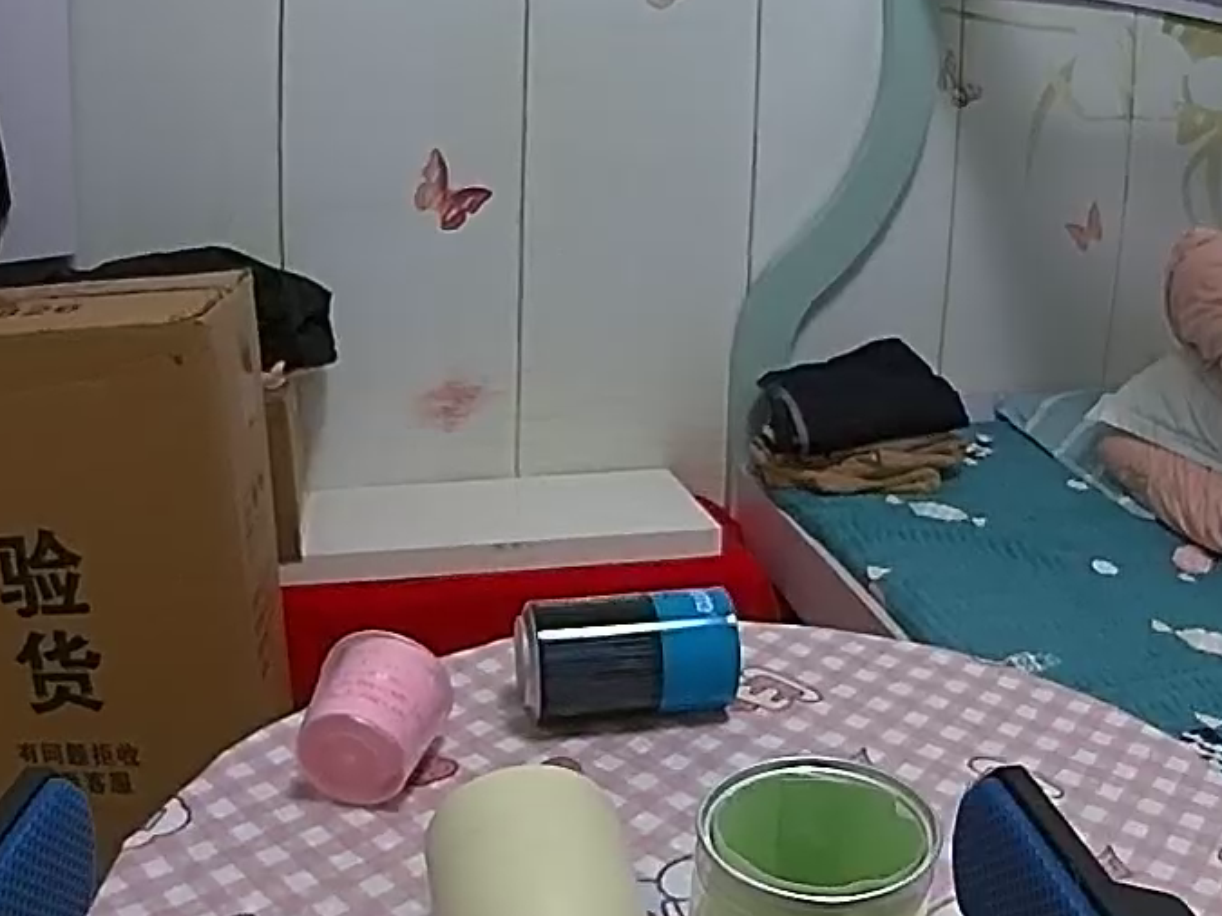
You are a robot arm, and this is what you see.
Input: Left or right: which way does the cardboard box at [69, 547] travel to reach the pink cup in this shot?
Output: right
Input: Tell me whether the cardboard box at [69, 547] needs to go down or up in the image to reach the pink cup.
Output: down
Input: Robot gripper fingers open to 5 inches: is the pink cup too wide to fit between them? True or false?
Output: false
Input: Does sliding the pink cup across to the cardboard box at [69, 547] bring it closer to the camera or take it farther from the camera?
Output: farther
